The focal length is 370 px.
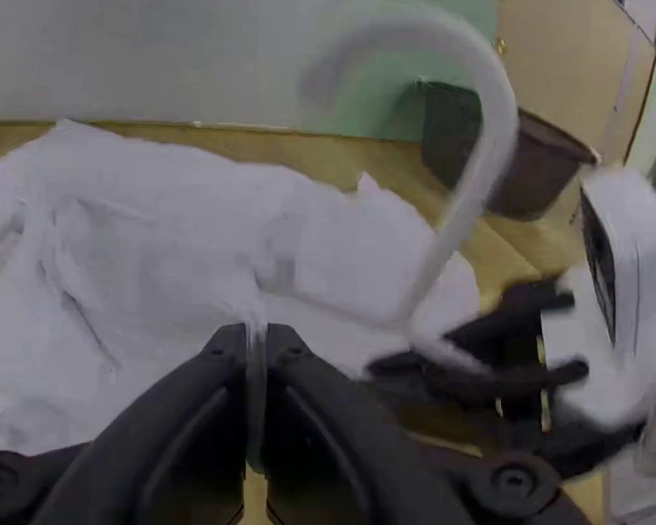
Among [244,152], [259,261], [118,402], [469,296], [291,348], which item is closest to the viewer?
[291,348]

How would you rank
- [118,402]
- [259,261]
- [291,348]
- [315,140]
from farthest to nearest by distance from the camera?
[315,140] → [259,261] → [118,402] → [291,348]

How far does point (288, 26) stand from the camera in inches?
21.15

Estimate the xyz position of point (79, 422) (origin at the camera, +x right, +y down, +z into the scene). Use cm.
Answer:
(-14.6, 11.2, 18.4)

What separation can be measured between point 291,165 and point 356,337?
1.074 ft

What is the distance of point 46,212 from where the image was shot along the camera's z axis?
28.4cm

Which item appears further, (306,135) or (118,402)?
(306,135)

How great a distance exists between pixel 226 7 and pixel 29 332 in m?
0.545

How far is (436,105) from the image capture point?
0.589 m

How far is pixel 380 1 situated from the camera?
584 mm

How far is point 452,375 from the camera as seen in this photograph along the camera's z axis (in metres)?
0.142

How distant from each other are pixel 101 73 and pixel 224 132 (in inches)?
9.29

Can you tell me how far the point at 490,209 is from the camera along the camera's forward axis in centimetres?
60.7

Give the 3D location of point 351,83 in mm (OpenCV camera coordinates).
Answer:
(55, -343, 655)

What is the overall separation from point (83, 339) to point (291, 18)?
584 mm

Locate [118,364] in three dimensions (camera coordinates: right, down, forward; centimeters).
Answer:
(-14.2, 7.9, 22.7)

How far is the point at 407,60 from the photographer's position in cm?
68.1

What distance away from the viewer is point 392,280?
38.2 cm

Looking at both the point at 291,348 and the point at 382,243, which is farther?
the point at 382,243

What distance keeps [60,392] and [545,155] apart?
64.9 centimetres

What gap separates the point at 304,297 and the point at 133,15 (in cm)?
49.2

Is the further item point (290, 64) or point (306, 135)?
point (306, 135)

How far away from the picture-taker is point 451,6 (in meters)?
0.659
